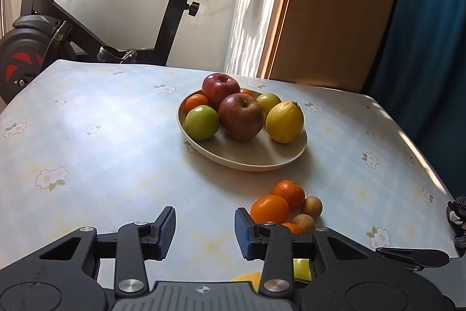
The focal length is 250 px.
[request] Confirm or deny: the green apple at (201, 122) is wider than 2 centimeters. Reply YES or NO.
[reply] YES
